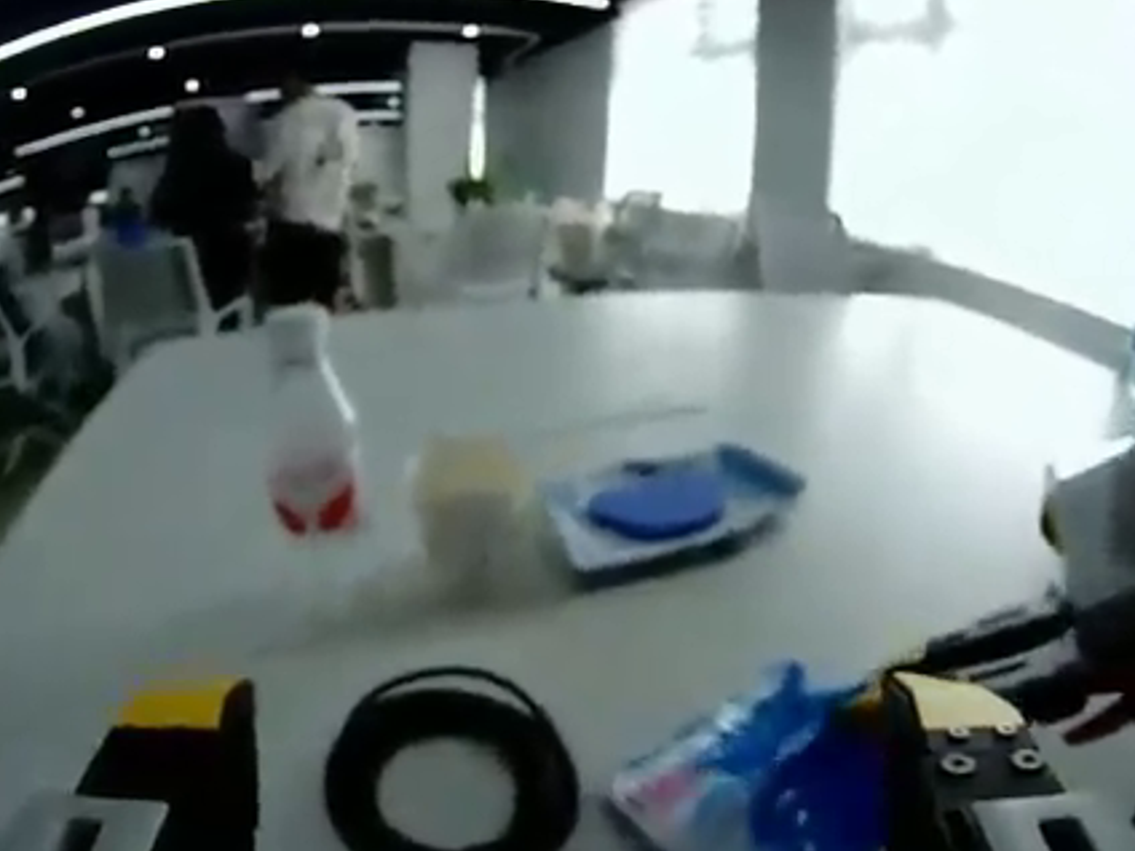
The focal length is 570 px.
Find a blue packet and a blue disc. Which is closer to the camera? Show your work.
Blue packet: at (758, 806), depth ≈ 17.8 cm
Blue disc: at (662, 507), depth ≈ 41.1 cm
Comparison: 17.8 < 41.1
Closer to the camera: blue packet
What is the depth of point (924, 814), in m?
0.059
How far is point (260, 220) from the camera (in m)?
2.240
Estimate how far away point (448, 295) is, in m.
2.166
